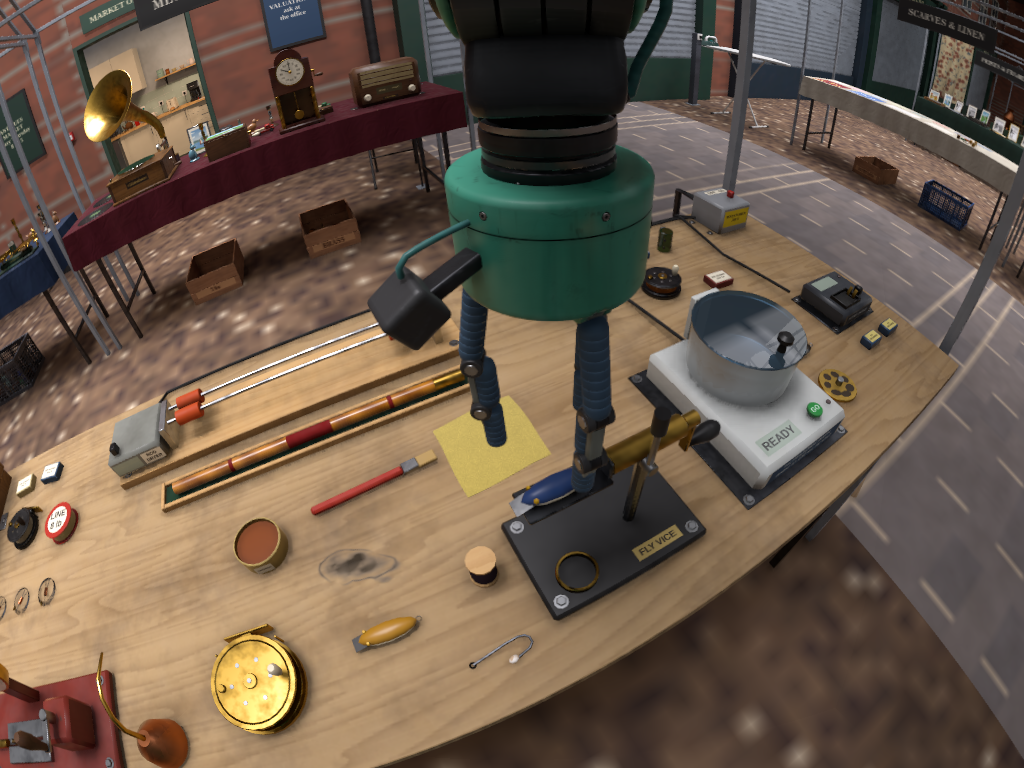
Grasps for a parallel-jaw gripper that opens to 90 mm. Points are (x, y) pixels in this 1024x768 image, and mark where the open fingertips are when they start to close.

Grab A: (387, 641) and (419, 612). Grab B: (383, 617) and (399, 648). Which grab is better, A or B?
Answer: B

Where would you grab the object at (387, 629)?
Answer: [[378, 618], [391, 652]]

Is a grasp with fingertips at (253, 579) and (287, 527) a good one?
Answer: Yes

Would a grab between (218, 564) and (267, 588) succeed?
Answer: No

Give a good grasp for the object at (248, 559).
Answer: [[240, 573], [286, 523]]

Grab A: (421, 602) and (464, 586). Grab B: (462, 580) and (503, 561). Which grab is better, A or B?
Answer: B

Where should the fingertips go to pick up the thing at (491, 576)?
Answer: [[460, 578], [506, 564]]

